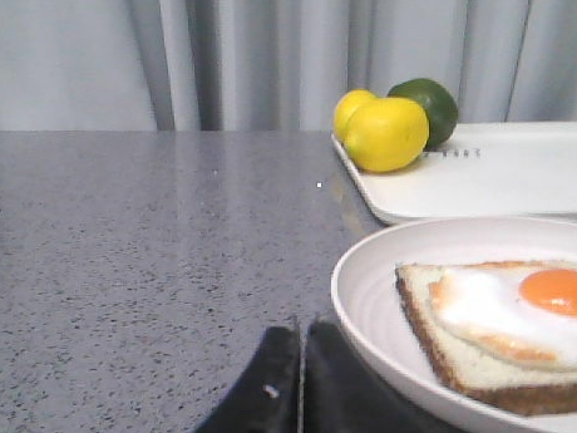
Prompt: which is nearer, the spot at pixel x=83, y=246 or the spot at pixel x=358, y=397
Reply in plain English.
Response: Of the spot at pixel x=83, y=246 and the spot at pixel x=358, y=397, the shallower in depth is the spot at pixel x=358, y=397.

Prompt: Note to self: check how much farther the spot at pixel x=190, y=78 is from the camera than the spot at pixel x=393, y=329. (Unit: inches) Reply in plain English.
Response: Relative to the camera, the spot at pixel x=190, y=78 is deeper than the spot at pixel x=393, y=329 by 15.3 inches.

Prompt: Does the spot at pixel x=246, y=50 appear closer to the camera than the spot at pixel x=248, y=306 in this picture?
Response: No.

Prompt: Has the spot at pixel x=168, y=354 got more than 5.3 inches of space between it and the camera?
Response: Yes.

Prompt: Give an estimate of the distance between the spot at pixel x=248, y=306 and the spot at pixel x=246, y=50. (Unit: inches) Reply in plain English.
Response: The distance separating the spot at pixel x=248, y=306 and the spot at pixel x=246, y=50 is roughly 17.1 inches.

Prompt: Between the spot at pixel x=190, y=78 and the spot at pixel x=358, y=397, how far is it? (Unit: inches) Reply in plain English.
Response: A string stretched from the spot at pixel x=358, y=397 to the spot at pixel x=190, y=78 would measure 25.0 inches.

